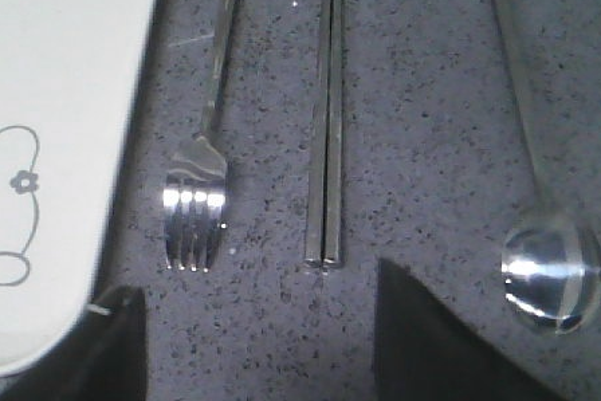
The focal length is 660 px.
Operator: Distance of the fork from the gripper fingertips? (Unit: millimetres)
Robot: 154 millimeters
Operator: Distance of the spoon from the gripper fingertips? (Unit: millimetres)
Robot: 172 millimeters
